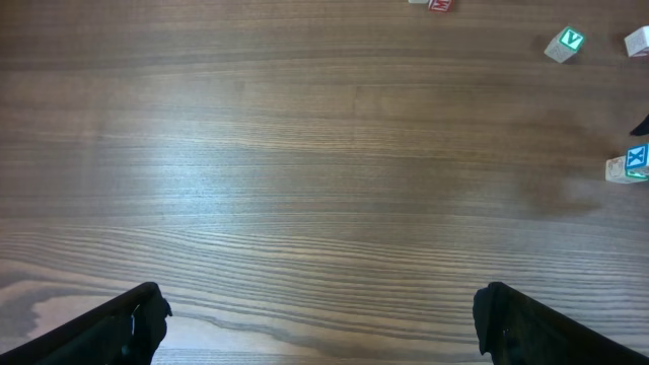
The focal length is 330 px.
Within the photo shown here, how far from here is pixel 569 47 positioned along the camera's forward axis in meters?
0.455

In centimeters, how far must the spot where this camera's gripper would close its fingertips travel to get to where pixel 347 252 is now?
35.7

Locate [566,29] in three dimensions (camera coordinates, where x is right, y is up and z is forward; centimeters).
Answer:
(33.8, 21.6, 45.7)

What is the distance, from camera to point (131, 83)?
1.619 ft

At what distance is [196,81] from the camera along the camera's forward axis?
49.1cm

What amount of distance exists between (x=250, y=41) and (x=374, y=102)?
211 millimetres

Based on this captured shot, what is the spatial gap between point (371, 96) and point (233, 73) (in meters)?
0.209

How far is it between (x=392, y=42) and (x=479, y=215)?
283mm

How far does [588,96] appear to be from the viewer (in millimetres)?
474

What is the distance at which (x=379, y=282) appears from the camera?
0.439 metres

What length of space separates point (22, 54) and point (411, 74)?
598 millimetres

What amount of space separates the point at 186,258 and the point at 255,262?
0.096 metres

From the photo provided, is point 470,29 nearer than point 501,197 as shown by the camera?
No

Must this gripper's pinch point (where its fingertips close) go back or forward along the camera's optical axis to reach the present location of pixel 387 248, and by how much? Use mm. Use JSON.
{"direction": "forward", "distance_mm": 350}

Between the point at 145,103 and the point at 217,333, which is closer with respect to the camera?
the point at 217,333

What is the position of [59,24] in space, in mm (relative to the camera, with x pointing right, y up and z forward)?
(-419, 250, 513)

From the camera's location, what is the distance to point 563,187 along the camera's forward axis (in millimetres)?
453

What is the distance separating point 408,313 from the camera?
43.2cm

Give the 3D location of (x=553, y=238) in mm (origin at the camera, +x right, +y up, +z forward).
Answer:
(309, -75, 442)

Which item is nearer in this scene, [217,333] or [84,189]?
[217,333]

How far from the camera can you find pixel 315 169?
465mm

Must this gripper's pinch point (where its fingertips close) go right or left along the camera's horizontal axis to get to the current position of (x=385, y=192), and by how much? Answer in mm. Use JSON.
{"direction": "right", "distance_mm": 85}

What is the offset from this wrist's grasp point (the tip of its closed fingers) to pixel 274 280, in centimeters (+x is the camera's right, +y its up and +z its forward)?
(-6.8, -9.6, 34.8)

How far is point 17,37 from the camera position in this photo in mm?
511

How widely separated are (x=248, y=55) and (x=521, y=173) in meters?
0.432
